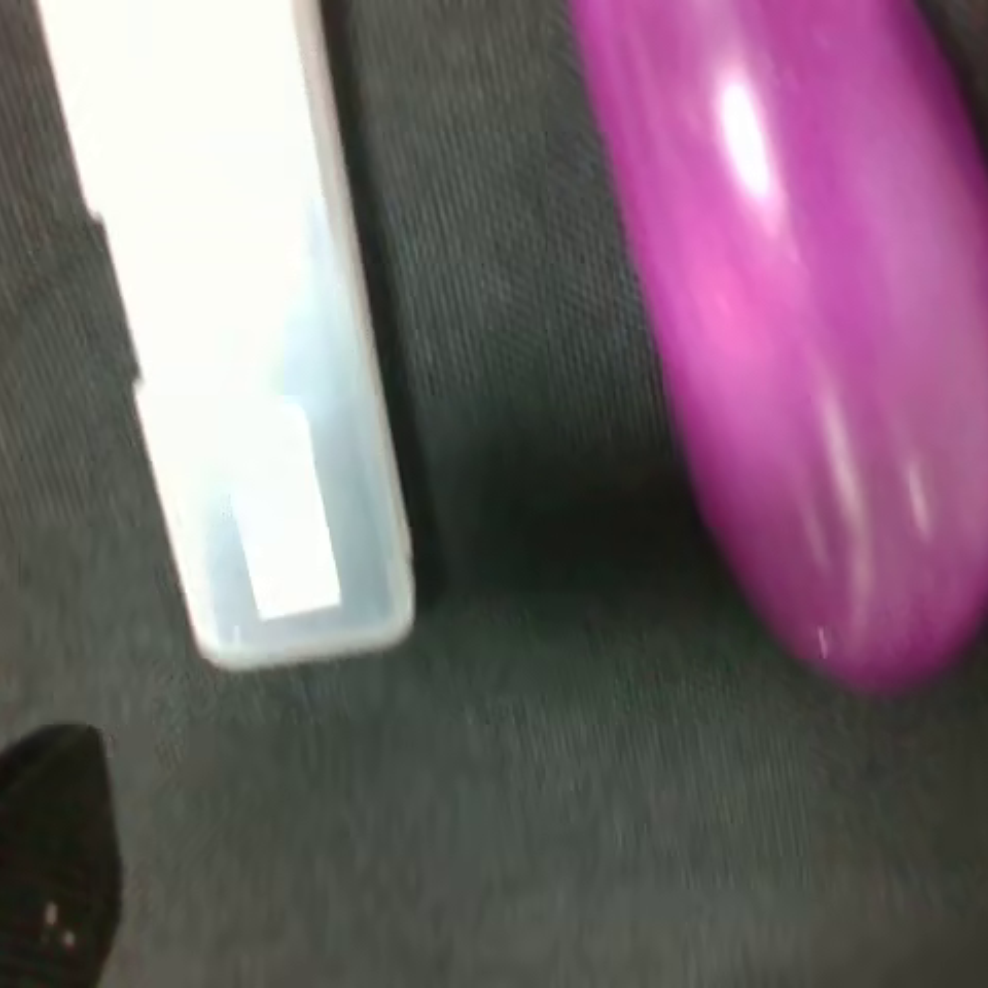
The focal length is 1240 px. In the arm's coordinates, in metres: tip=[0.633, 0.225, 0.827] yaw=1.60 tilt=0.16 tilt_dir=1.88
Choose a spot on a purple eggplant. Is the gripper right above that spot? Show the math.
Purple eggplant: pixel (805, 194)
Spot straight below the gripper: (498, 500)
Offset right in the image ≈ 0.034 m
Offset up in the image ≈ 0.053 m
Image right, in the arm's axes = (cos(yaw), sin(yaw)) = (cos(1.60), sin(1.60)) = (-0.029, 1.000)
Image up, in the arm's axes = (-sin(yaw), cos(yaw)) = (-1.000, -0.029)
Move = offset right × image right + offset up × image up = 0.034 × (-0.029, 1.000) + 0.053 × (-1.000, -0.029) = (-0.054, 0.032) m
Target = tip + move = (0.633, 0.225) + (-0.054, 0.032) = (0.579, 0.257) m
Distance to move = √((-0.054)² + 0.032²) = 0.063 m
Lined up (within 0.02 m)? 0.063 ≥ 0.02, so no
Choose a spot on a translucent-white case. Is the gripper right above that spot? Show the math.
Translucent-white case: pixel (198, 101)
Spot straight below the gripper: (498, 500)
Offset right in the image ≈ -0.040 m
Offset up in the image ≈ 0.063 m
Image right, in the arm's axes = (cos(yaw), sin(yaw)) = (cos(1.60), sin(1.60)) = (-0.029, 1.000)
Image up, in the arm's axes = (-sin(yaw), cos(yaw)) = (-1.000, -0.029)
Move = offset right × image right + offset up × image up = -0.040 × (-0.029, 1.000) + 0.063 × (-1.000, -0.029) = (-0.062, -0.042) m
Target = tip + move = (0.633, 0.225) + (-0.062, -0.042) = (0.571, 0.183) m
Distance to move = √((-0.062)² + (-0.042)²) = 0.075 m
Lined up (within 0.02 m)? 0.075 ≥ 0.02, so no
